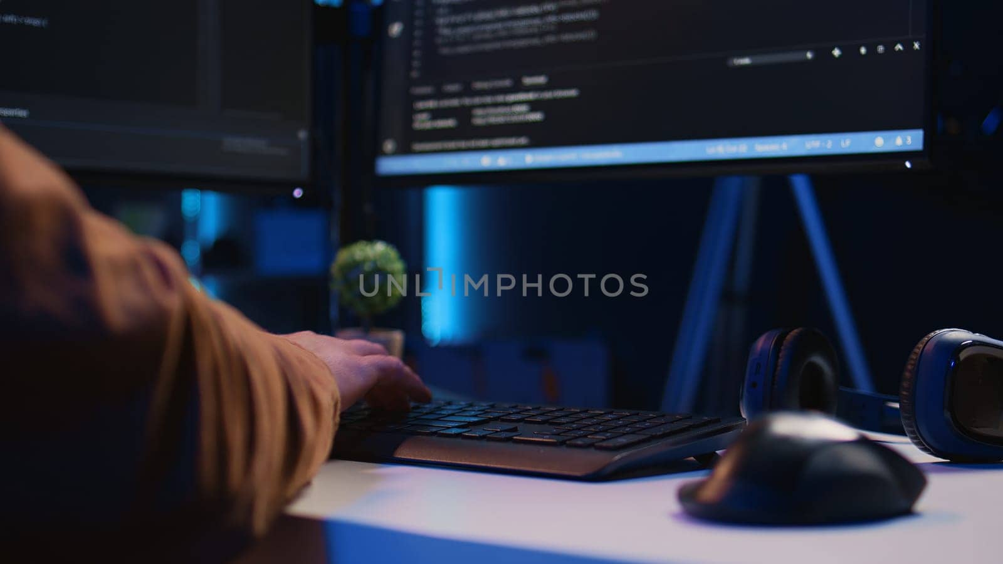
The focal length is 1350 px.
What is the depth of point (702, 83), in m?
1.10
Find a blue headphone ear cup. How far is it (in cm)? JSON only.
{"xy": [911, 396], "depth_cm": 87.3}
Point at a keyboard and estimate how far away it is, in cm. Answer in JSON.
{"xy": [531, 438], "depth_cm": 84.2}
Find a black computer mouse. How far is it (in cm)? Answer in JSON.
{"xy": [803, 477], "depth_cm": 69.5}
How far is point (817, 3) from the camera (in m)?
1.06
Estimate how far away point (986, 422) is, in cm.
86.7
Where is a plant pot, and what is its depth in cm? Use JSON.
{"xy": [377, 337], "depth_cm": 118.8}
